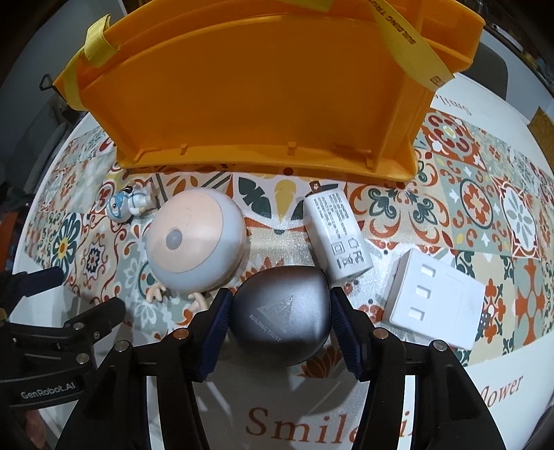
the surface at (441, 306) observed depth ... 9.9 cm
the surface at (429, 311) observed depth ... 9.9 cm
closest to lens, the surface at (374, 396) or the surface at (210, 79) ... The surface at (374, 396)
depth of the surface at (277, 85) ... 9.8 cm
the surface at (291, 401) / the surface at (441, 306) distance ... 10.8 cm
